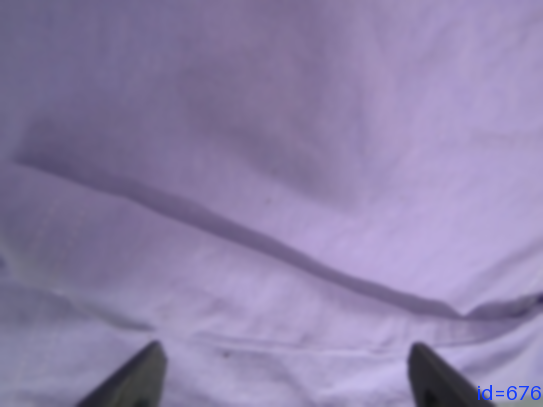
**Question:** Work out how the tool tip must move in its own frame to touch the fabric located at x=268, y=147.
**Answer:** 0.6 cm left, then 6.4 cm up, then 4.2 cm forward

